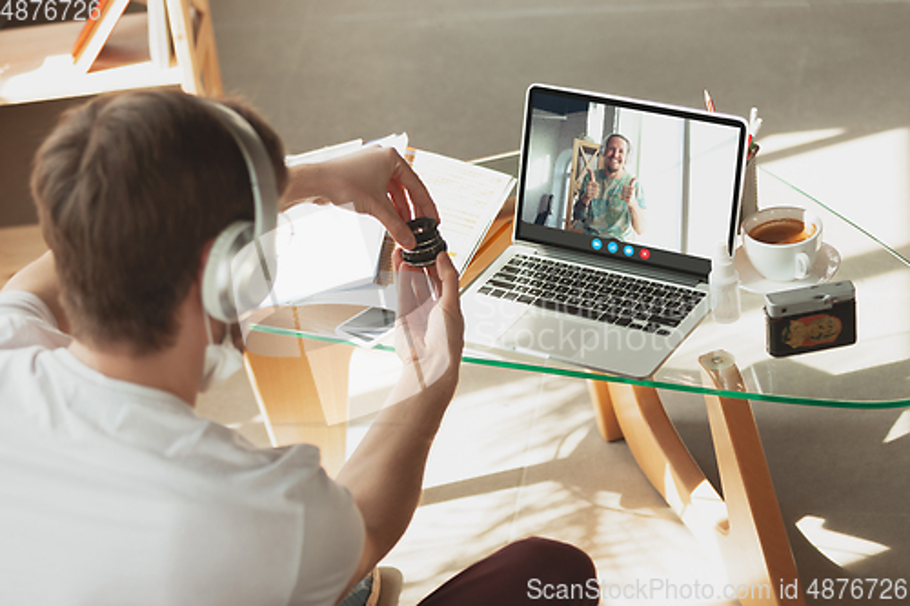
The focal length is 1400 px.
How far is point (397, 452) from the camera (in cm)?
148.3
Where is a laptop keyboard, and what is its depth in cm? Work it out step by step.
Location: (592, 293)
Edge pixels: (486, 281), (694, 308)
Span in pixels = √((694 − 486)² + (308 − 281)²) = 210 px
Actual span ≈ 27.4 cm
Depth = focal length × actual span / span in pixels = 1400 × 27.4 / 210 = 182.7 cm
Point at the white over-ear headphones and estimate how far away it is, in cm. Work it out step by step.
Location: (244, 237)
Edge pixels: (235, 321), (252, 126)
Span in pixels = √((252 − 235)² + (321 − 126)²) = 196 px
Actual span ≈ 18.5 cm
Depth = focal length × actual span / span in pixels = 1400 × 18.5 / 196 = 132.1 cm
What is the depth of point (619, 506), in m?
2.215
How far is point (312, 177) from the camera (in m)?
1.781
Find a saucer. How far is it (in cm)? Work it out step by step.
Location: (772, 286)
Edge pixels: (739, 277), (839, 266)
Span in pixels = √((839 − 739)² + (277 − 266)²) = 101 px
Actual span ≈ 13.2 cm
Depth = focal length × actual span / span in pixels = 1400 × 13.2 / 101 = 183.0 cm
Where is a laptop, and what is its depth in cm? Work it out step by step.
Location: (608, 232)
Edge pixels: (535, 355), (685, 108)
Span in pixels = √((685 − 535)² + (355 − 108)²) = 289 px
Actual span ≈ 37.9 cm
Depth = focal length × actual span / span in pixels = 1400 × 37.9 / 289 = 183.6 cm
